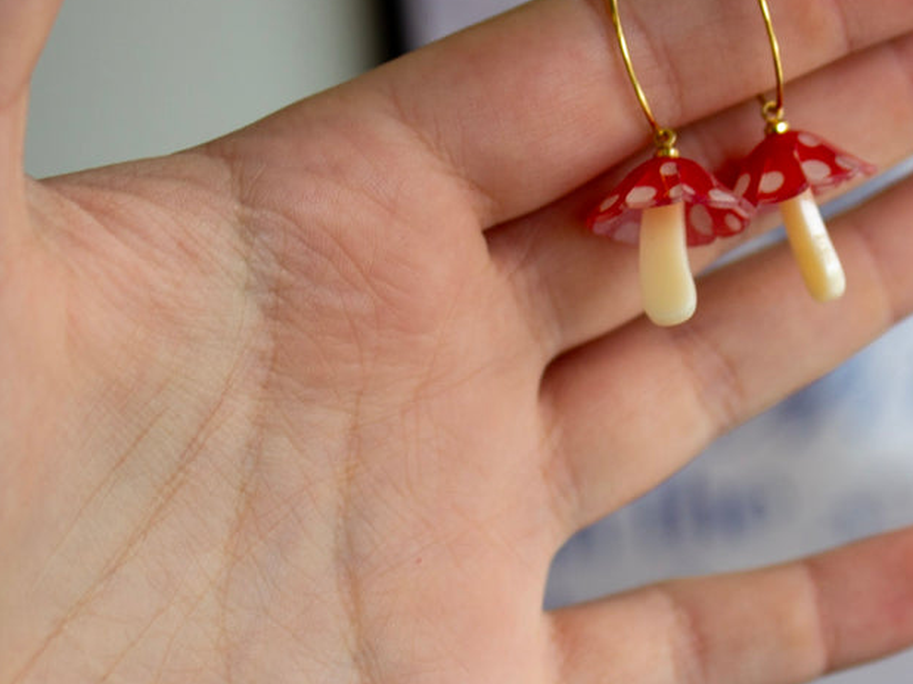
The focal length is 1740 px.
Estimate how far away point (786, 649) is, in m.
0.22
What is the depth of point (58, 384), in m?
0.17
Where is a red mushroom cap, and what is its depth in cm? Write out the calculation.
Location: (667, 190)
Edge pixels: (601, 202), (751, 205)
Apparent size = √((751 − 601)² + (205 − 202)²) = 150 px
Physical size ≈ 1.7 cm
Distance = focal length × physical size ÷ apparent size = 1740 × 1.7 ÷ 150 = 19.7 cm
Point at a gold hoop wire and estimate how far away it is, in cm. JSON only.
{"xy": [624, 46], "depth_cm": 19.5}
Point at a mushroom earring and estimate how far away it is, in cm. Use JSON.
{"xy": [661, 196], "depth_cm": 19.2}
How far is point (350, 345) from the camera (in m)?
0.19
